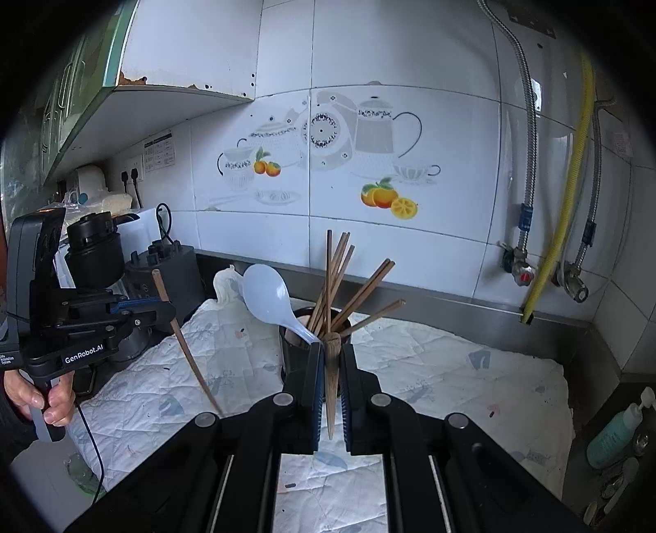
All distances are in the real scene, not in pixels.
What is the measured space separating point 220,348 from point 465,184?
0.522 meters

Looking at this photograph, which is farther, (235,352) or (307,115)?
(235,352)

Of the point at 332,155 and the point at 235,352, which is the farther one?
the point at 235,352

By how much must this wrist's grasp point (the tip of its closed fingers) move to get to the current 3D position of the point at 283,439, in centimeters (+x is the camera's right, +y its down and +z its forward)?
(-1.6, 1.2, -6.3)

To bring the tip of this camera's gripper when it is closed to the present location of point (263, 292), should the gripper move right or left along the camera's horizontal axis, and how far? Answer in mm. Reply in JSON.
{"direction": "left", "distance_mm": 91}

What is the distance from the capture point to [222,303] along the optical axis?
0.551 m

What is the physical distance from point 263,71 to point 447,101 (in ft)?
1.143

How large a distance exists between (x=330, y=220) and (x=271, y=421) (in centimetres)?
41.5

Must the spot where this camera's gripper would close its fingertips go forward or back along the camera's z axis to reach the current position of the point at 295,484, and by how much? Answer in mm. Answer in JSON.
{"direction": "forward", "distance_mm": 100}

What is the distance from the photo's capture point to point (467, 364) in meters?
0.387

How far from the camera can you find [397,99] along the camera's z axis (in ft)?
1.030

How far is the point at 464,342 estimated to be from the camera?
406mm

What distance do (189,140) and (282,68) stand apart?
294mm

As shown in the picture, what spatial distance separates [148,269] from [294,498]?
0.468 m

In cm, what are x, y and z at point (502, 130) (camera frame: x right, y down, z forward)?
(27.2, -24.0, 27.2)

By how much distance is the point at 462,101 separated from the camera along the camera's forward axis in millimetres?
277

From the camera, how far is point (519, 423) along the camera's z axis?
267 mm

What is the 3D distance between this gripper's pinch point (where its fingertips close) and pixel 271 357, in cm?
33.3

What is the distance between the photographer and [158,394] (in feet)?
1.054

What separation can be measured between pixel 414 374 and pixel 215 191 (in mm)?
562

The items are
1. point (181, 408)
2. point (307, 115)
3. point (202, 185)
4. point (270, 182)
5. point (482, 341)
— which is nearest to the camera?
point (181, 408)

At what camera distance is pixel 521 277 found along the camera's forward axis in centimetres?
29.5

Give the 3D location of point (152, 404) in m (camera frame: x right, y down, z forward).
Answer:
(-0.289, 0.197, 0.301)

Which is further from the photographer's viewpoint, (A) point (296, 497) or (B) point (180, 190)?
(B) point (180, 190)

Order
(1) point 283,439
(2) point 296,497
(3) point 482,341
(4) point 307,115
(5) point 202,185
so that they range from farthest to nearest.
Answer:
(5) point 202,185 > (3) point 482,341 > (4) point 307,115 > (2) point 296,497 > (1) point 283,439

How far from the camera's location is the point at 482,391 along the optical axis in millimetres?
340

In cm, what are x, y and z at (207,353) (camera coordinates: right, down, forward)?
(-23.2, 13.3, 42.5)
